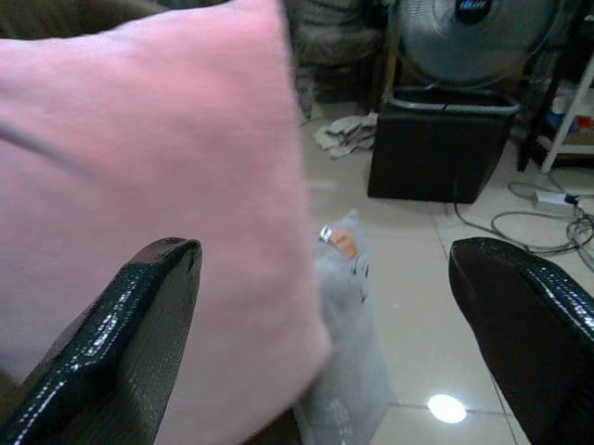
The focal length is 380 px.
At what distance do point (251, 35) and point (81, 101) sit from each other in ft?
0.35

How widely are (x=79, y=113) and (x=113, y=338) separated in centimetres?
17.0

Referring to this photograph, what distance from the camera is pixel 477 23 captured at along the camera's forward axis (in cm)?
102.4

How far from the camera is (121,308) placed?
6.5cm

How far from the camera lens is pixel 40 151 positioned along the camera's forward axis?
182mm

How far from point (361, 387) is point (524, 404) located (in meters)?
0.58

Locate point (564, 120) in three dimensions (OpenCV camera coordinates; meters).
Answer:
(0.956, -0.351, 1.338)

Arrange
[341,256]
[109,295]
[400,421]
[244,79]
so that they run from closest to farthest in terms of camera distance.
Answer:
[109,295] < [244,79] < [341,256] < [400,421]

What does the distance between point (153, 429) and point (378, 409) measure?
67.3 centimetres

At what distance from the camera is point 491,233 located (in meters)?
1.14

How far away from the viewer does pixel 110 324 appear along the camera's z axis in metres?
0.06

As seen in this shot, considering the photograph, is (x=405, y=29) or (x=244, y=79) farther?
(x=405, y=29)

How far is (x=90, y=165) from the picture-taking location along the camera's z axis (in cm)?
18.9

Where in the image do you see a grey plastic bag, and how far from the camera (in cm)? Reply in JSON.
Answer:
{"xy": [348, 342], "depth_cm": 56.6}

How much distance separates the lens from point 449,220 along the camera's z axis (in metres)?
1.19

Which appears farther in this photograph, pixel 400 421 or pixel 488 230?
pixel 488 230

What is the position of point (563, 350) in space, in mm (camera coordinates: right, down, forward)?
(46, 23, 65)

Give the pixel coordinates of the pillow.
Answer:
[159,177]

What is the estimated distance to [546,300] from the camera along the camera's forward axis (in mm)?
68
